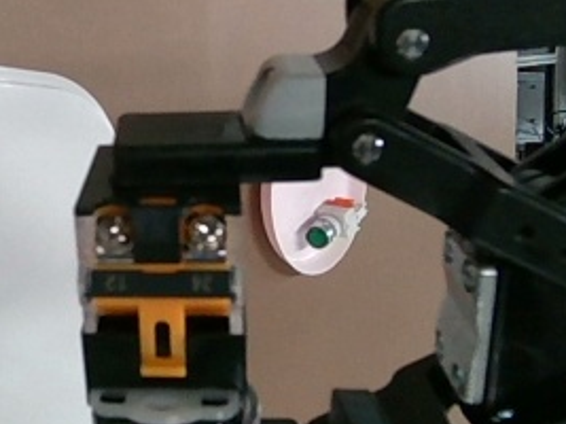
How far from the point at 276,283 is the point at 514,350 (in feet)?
2.267

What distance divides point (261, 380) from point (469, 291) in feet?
2.303

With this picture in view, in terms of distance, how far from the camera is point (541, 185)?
6.76 inches

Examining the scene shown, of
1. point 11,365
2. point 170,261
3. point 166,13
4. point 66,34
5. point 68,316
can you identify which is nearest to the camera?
point 170,261

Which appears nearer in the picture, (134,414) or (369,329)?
(134,414)

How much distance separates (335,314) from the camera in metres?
0.968

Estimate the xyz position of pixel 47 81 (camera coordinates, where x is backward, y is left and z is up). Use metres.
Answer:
(-0.395, 0.117, 0.065)

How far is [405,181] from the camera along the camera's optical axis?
0.160 meters

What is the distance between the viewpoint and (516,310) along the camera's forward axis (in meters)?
0.172

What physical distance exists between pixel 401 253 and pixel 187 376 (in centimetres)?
95.4

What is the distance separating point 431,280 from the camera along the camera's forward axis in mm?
1171

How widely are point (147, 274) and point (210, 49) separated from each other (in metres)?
0.603

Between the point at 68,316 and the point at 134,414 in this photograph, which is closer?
the point at 134,414

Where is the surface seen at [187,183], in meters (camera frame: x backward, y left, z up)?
(-0.150, 0.018, 0.005)

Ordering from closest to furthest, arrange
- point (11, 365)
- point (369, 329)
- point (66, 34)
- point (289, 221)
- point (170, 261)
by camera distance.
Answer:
point (170, 261)
point (11, 365)
point (66, 34)
point (289, 221)
point (369, 329)

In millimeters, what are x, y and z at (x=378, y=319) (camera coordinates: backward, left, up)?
(-1053, -111, -127)

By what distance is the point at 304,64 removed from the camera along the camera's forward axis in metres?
0.153

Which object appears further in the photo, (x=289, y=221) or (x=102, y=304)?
(x=289, y=221)

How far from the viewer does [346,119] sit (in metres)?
0.155

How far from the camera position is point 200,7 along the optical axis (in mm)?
710

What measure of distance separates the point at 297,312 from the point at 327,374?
0.103 m

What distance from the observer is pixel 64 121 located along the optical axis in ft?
1.329

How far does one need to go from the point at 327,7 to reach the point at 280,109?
2.475 ft
